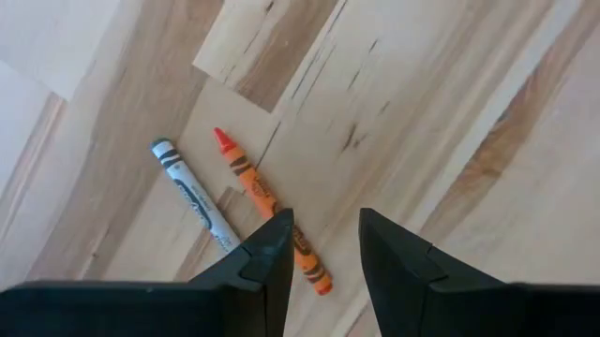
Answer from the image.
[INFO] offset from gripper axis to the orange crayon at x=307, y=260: Left by 0.8 cm, then down by 3.5 cm
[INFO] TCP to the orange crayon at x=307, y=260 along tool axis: 2.6 cm
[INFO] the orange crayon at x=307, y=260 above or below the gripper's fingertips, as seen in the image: Below
